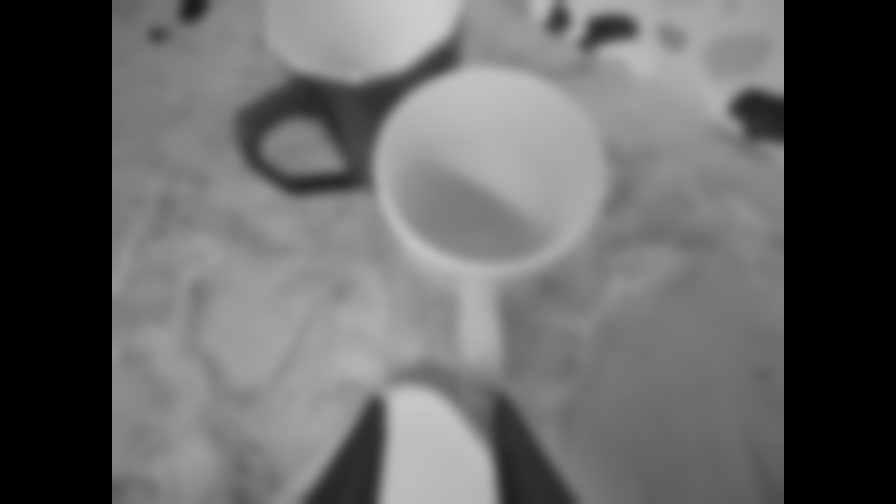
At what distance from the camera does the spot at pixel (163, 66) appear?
Somewhere near 270 mm.
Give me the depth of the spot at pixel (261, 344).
That's 180 mm.
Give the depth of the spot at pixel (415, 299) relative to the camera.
Roughly 189 mm.
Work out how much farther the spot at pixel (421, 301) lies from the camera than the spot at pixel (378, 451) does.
Around 105 mm deeper.
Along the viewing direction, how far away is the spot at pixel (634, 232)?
Somewhere near 205 mm.
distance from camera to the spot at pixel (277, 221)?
Its depth is about 210 mm.
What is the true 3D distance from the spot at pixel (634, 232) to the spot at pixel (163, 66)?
approx 450 mm
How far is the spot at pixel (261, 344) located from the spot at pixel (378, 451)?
~139 mm
